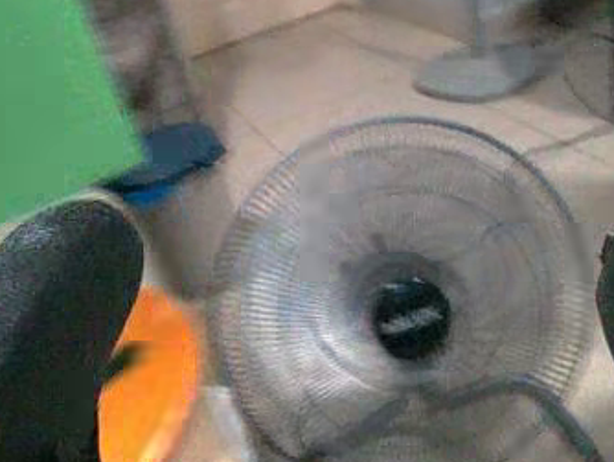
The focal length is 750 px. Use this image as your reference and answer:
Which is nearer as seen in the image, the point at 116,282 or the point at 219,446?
the point at 116,282

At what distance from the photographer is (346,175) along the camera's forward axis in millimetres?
889

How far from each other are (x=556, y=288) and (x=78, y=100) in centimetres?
60.9

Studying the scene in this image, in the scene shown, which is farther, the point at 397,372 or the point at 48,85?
the point at 397,372

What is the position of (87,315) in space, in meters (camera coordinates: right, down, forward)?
(-0.024, 0.009, 0.084)

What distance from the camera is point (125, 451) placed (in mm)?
275

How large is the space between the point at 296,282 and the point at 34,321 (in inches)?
32.07

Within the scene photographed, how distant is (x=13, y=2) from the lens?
1.389ft

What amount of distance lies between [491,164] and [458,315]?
0.177 metres

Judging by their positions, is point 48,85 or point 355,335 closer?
point 48,85

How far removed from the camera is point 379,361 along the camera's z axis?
2.815ft

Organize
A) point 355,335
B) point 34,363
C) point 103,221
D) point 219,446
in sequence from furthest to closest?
point 355,335, point 219,446, point 103,221, point 34,363

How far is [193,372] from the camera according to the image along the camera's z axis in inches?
11.86

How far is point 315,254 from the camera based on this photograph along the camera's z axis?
35.04 inches

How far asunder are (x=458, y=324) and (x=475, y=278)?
2.24 inches

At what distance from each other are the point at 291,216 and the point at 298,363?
0.557 ft

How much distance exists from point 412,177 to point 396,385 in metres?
0.245

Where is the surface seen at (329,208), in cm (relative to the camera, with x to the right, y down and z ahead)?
(2.8, -2.6, 89.4)

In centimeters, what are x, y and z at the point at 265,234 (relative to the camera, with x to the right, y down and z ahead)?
(-4.8, 0.5, 87.4)

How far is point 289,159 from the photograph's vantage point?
86.1 centimetres

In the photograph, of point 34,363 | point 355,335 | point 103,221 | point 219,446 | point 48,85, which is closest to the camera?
point 34,363

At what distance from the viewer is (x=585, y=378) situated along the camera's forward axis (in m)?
1.061

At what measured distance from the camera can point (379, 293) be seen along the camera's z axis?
0.839 metres
